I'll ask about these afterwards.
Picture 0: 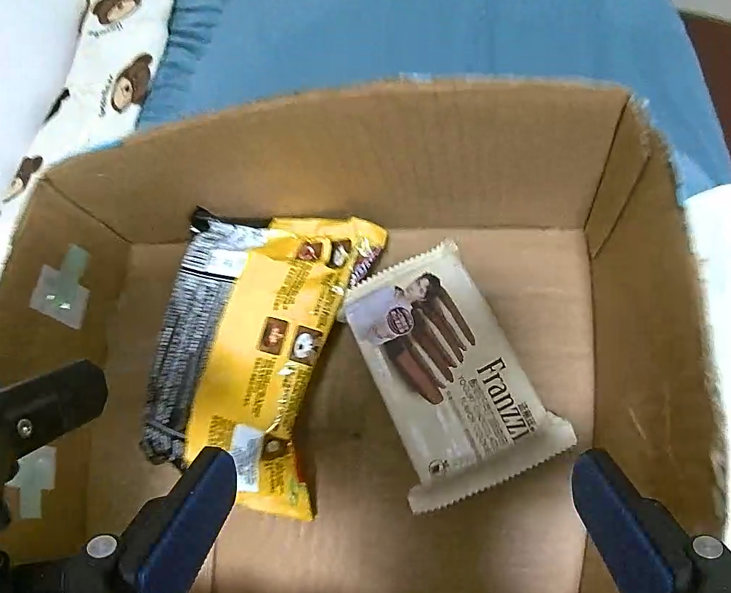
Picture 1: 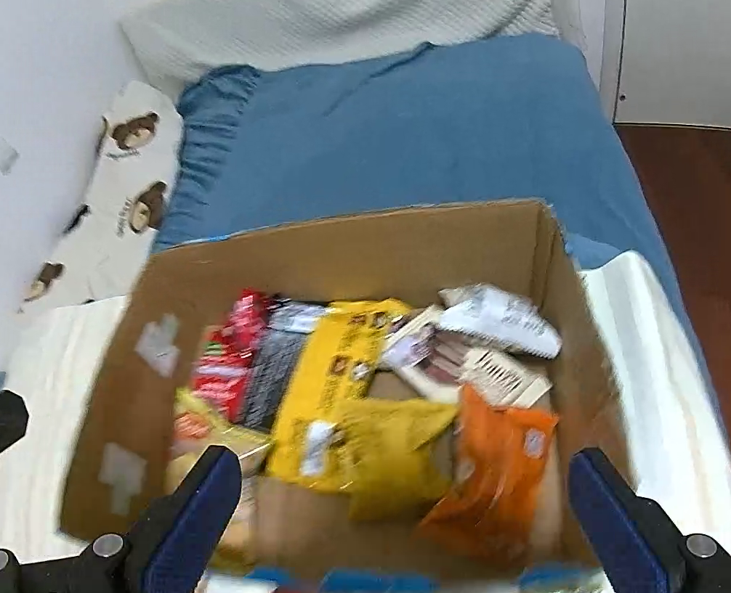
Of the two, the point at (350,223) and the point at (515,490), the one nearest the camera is the point at (515,490).
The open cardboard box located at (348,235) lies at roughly 34.1 cm from the camera.
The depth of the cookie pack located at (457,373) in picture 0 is 19.3 cm.
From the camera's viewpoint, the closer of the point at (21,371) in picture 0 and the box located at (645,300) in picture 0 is the box located at (645,300) in picture 0.
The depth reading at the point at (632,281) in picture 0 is 16.5 cm.
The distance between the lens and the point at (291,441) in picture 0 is 20.8 cm.
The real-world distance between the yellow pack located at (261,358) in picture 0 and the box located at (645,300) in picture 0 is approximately 17.5 cm.
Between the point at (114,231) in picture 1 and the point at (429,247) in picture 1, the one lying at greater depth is the point at (114,231) in picture 1.
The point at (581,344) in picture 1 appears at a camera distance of 25.1 cm.
